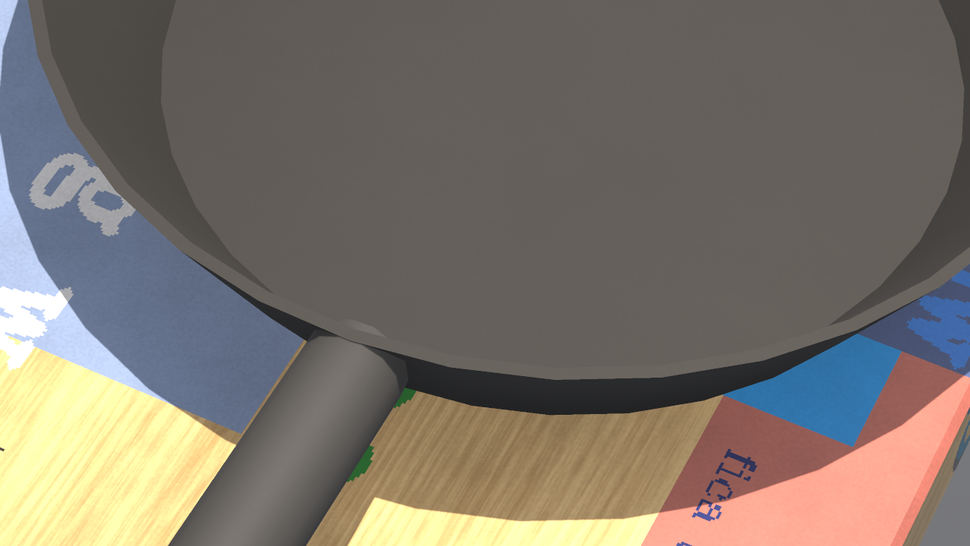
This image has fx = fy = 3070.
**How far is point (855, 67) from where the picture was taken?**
around 0.715 m

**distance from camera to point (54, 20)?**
around 0.667 m

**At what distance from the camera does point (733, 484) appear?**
around 0.646 m

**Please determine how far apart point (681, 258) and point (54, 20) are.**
around 0.147 m

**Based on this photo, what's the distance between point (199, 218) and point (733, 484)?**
around 0.132 m

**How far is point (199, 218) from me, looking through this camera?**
around 0.677 m

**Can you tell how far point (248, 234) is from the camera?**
around 0.679 m

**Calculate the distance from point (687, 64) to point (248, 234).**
around 0.113 m

